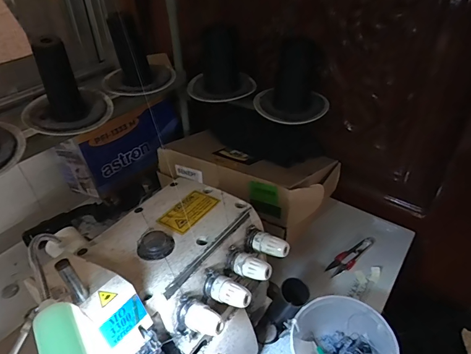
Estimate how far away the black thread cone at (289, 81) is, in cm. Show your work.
Endpoints: (292, 37), (292, 125)
Real size: about 14.2 cm
Size in pixels = 125 - 37 = 88 px
Focal length: about 350 px
Distance from the camera = focal length * real size / size in pixels = 350 * 14.2 / 88 = 56.5 cm
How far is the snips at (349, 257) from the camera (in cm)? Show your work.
Endpoints: (370, 237), (330, 277)
Real size: about 9.2 cm
Size in pixels = sqrt((370 - 330)^2 + (277 - 237)^2) = 57 px
Distance from the camera = focal length * real size / size in pixels = 350 * 9.2 / 57 = 56.5 cm
